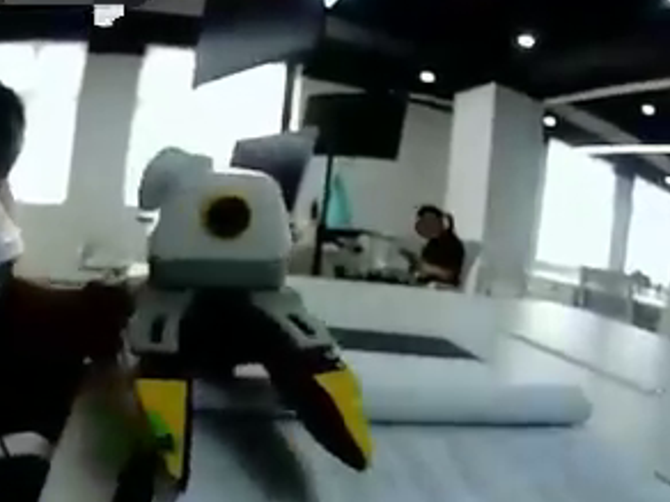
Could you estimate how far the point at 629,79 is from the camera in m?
~3.85 m
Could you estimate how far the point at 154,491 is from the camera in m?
~0.19 m
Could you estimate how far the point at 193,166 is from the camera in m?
~0.27 m
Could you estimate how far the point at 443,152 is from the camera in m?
~5.49 m
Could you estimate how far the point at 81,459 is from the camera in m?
~0.20 m
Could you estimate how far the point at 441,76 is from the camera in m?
~5.02 m
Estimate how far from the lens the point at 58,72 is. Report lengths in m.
~4.20 m
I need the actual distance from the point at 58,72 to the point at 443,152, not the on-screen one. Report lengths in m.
~4.30 m
